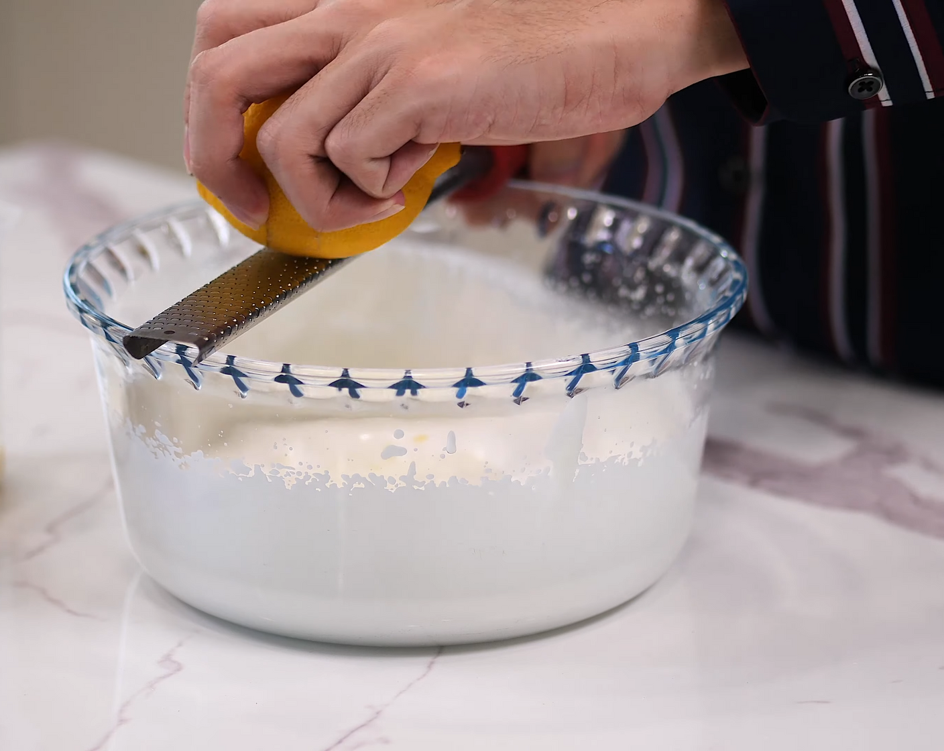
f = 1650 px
How far back from the lens is the glass mixing bowl?
Answer: 49.5 cm
